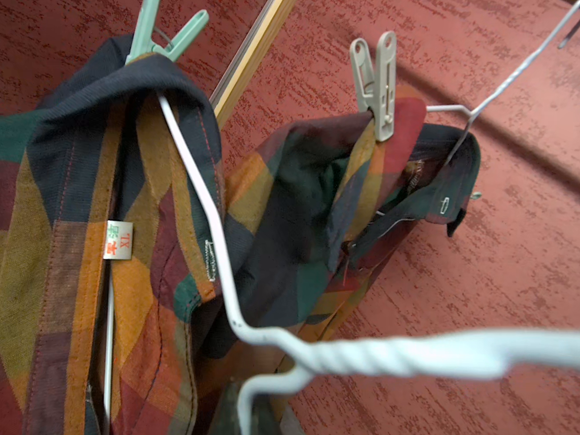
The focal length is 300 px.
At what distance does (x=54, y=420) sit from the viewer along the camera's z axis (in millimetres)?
122

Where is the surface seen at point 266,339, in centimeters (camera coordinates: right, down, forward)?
(-0.7, 3.3, 8.5)

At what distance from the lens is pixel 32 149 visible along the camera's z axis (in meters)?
0.12

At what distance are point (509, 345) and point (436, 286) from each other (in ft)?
1.43

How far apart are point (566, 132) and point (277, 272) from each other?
0.40 meters

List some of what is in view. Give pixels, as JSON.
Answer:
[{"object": "white wire hanger", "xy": [350, 353]}]

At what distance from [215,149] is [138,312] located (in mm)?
92

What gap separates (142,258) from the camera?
0.16m

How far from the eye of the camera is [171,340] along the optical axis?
139mm

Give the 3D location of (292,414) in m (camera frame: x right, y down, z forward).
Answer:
(0.001, 0.353, 0.567)

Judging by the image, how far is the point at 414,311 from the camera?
0.49 m

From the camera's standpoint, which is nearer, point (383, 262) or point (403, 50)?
point (383, 262)

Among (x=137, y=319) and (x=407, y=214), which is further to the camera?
(x=407, y=214)

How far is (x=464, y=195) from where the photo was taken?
0.32m

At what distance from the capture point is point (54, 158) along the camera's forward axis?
0.421ft

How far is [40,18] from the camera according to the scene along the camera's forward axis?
0.43m

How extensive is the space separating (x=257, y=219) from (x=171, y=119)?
0.219ft

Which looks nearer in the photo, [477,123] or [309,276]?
[309,276]
